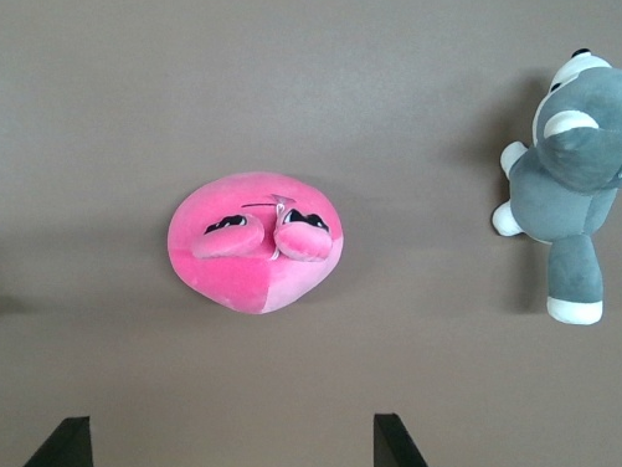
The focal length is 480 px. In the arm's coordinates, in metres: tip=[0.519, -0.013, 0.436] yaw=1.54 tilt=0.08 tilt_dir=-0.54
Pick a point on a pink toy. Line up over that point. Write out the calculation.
Pink toy: pixel (255, 237)
Where the gripper would land: (261, 256)
Offset right in the image: about -0.004 m
Offset up in the image: about 0.023 m
Image right, in the arm's axes = (cos(yaw), sin(yaw)) = (cos(1.54), sin(1.54)) = (0.031, 1.000)
Image up, in the arm's axes = (-sin(yaw), cos(yaw)) = (-1.000, 0.031)
Move = offset right * image right + offset up * image up = -0.004 * (0.031, 1.000) + 0.023 * (-1.000, 0.031) = (-0.023, -0.003) m
New position = tip + move = (0.519, -0.013) + (-0.023, -0.003) = (0.496, -0.016) m
Distance to move = sqrt((-0.023)^2 + (-0.003)^2) = 0.023 m
Lined up before the move (within 0.02 m)? 0.023 >= 0.02, so no
